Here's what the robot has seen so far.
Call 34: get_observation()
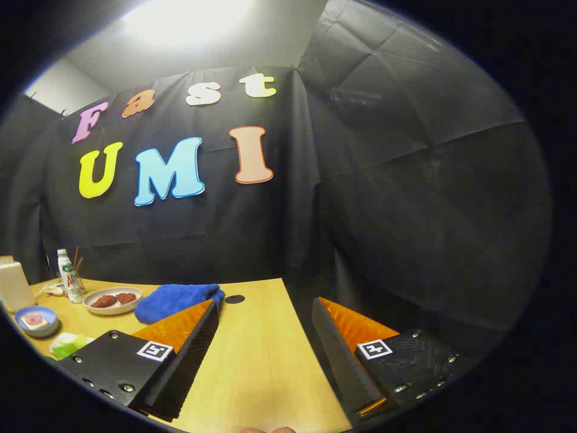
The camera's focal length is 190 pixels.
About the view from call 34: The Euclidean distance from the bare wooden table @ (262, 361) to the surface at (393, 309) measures 19.4 inches.
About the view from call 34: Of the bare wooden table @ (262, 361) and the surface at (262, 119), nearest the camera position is the bare wooden table @ (262, 361).
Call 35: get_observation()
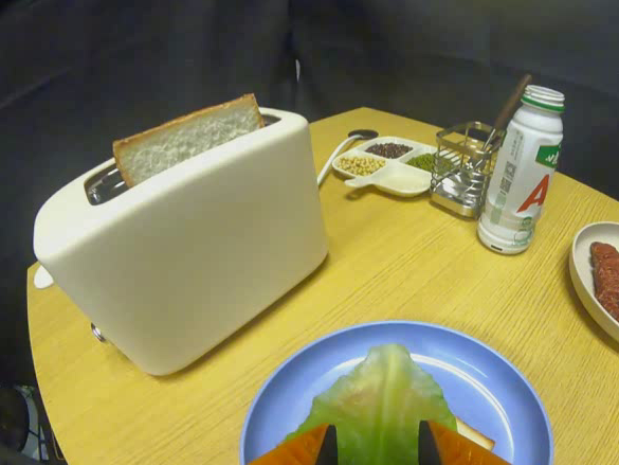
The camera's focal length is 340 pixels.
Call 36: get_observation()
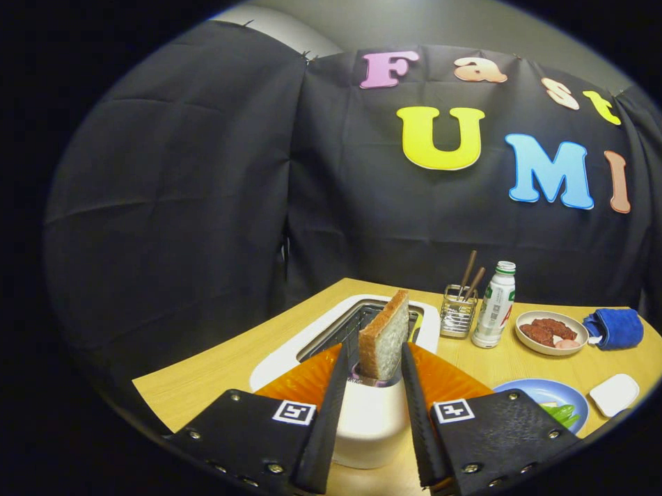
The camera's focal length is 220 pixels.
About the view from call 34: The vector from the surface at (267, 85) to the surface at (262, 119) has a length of 13.2 inches.
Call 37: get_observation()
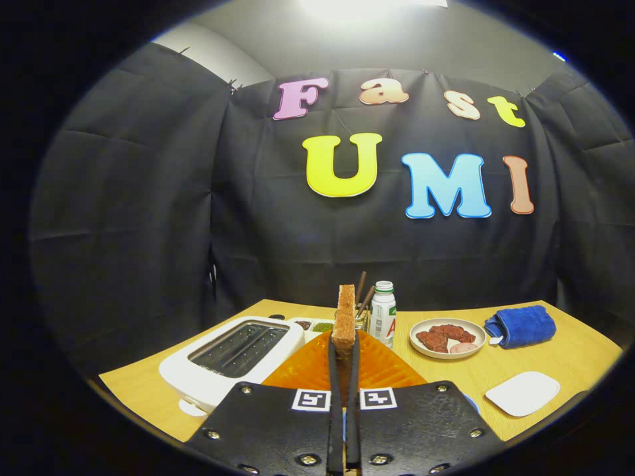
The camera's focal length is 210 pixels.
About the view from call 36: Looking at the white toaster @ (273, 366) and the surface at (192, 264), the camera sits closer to the white toaster @ (273, 366).
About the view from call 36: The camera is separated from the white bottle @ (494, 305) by 12.1 inches.
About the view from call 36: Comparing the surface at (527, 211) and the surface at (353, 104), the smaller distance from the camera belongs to the surface at (527, 211).
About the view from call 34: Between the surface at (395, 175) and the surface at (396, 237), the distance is 8.3 inches.
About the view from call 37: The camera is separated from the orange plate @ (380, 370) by 3.3 inches.
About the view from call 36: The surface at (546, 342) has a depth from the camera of 10.1 inches.
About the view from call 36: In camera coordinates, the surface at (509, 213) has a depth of 21.5 inches.
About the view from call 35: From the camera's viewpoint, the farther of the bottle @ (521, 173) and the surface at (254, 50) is the surface at (254, 50).
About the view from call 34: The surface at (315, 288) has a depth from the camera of 34.1 inches.
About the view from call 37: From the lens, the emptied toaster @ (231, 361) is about 7.3 inches away.
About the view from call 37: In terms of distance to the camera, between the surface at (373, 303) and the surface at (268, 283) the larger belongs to the surface at (268, 283).
